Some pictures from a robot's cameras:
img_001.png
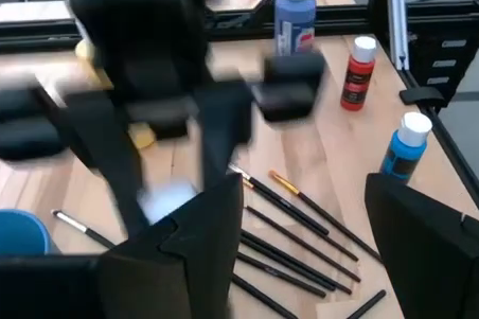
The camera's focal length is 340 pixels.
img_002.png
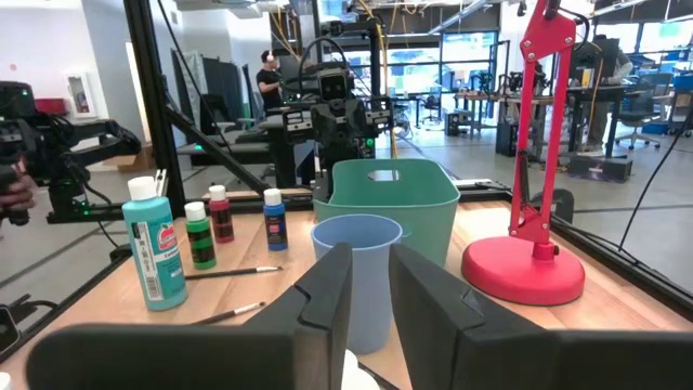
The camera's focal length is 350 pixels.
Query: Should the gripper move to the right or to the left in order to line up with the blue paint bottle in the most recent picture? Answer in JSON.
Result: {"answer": "left"}
